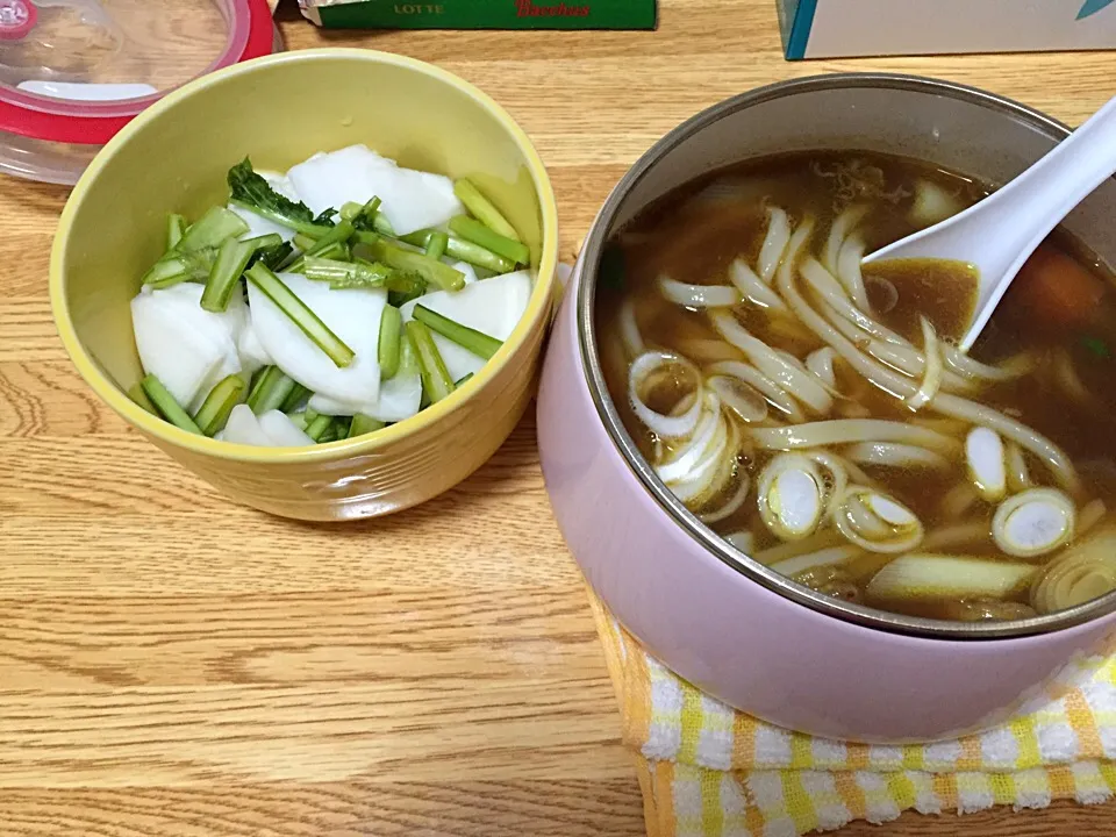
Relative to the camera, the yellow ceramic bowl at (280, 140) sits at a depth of 39.7cm.
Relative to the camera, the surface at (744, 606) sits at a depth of 30.3cm.
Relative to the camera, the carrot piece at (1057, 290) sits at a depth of 37.1cm.
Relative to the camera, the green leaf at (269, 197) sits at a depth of 38.3cm.
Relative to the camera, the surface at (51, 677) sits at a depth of 36.1cm.
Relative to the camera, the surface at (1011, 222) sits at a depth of 36.2cm.
